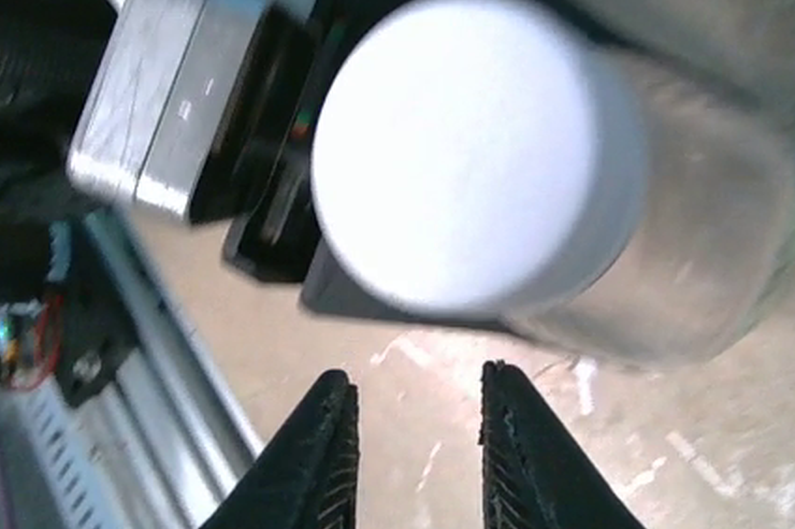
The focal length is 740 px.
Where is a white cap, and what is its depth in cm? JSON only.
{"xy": [479, 150], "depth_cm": 8.6}
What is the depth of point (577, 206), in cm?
8.0
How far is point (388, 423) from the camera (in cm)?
32.2
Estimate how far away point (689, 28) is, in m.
0.276
